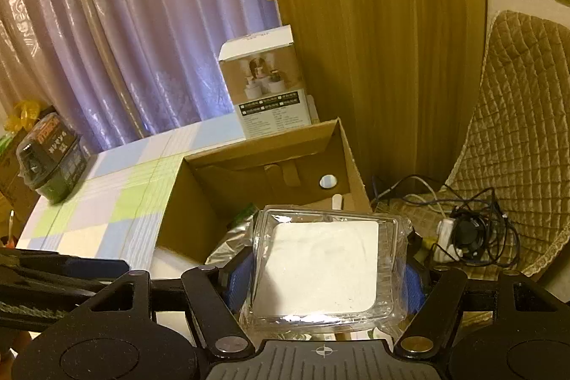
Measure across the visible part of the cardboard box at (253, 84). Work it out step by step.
Actual size: about 13.2 cm
Edge pixels: (228, 91), (301, 74)
Apparent size = sqrt((301 - 228)^2 + (91 - 74)^2) = 75 px
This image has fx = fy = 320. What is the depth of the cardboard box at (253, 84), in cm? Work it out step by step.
Depth = focal length * actual size / apparent size = 320 * 13.2 / 75 = 56.3 cm
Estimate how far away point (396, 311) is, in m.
0.11
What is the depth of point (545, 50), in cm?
44.2
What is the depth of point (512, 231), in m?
0.64
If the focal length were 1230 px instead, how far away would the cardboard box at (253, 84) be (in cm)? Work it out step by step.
Depth = focal length * actual size / apparent size = 1230 * 13.2 / 75 = 216.5 cm
